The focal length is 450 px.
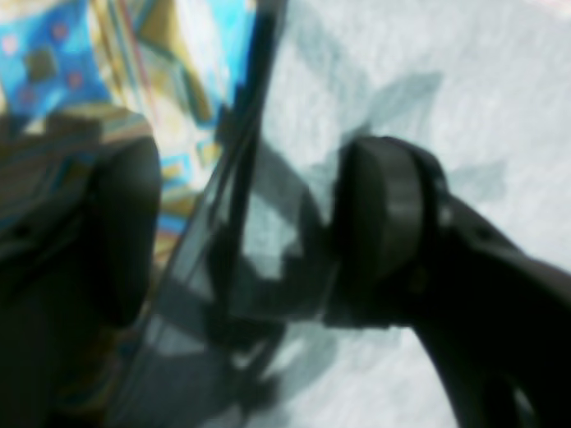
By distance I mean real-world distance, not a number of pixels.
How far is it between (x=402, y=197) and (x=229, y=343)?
3.16 inches

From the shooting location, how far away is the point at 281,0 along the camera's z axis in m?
0.127

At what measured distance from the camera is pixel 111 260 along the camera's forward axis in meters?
0.089

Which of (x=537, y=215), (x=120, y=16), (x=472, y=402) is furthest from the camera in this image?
(x=537, y=215)

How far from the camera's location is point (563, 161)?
15.5cm

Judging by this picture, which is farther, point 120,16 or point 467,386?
point 120,16

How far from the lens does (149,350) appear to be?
135mm

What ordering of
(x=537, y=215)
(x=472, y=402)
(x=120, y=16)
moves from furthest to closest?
(x=537, y=215) → (x=120, y=16) → (x=472, y=402)

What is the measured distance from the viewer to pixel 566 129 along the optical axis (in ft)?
0.502

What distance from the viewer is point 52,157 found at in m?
0.122

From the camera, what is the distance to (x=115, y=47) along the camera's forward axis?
0.120m

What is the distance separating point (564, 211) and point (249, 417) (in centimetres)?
12.7

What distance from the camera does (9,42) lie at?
11.4cm

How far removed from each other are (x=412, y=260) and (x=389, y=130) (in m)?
0.061

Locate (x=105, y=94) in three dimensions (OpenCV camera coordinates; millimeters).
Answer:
(-51, -34, 122)

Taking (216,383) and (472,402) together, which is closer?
(472,402)

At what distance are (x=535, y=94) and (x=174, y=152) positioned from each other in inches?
4.62

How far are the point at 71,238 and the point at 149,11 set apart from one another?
0.237 feet

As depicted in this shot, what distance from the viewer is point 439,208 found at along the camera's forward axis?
0.282 feet

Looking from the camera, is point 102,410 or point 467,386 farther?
point 102,410

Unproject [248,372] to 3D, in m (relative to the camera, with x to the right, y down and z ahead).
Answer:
(-0.012, 0.050, 0.144)

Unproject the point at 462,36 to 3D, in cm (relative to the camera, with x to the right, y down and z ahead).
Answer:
(5.5, -5.5, 13.9)

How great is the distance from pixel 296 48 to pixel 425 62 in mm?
42
